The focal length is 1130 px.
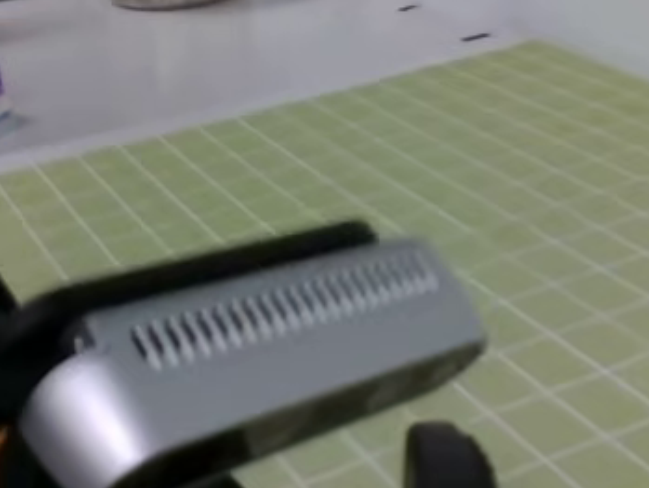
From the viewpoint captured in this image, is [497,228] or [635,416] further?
[497,228]

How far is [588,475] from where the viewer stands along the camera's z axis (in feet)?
1.816

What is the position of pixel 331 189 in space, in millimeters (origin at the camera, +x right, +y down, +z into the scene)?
(6, -42, 870)

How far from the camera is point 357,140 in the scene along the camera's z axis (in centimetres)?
95.4

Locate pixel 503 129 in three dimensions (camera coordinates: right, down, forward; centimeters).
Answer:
(14.8, -9.5, 95.9)

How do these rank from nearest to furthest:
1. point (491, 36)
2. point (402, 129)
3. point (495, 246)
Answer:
point (495, 246)
point (402, 129)
point (491, 36)

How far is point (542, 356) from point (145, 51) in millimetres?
744

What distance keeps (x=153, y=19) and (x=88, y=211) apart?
0.572m

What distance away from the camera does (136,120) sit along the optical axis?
1.069 metres

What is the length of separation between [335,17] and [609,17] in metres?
0.358

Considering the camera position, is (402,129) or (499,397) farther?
(402,129)

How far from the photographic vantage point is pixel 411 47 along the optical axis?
3.973 ft

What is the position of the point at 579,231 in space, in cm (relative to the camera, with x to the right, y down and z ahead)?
(17.2, -0.8, 78.6)

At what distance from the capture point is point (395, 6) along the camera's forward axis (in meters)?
1.352

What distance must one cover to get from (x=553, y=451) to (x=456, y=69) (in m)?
0.597

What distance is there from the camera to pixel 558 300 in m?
0.705

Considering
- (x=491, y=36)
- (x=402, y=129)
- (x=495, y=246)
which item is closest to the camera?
(x=495, y=246)

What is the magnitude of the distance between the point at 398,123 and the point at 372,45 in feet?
0.874

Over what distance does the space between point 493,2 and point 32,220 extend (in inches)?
23.83

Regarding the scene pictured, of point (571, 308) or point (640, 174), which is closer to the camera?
point (571, 308)

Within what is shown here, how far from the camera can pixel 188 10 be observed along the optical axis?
55.48 inches

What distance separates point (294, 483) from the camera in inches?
21.65

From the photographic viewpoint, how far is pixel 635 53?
1.058 meters
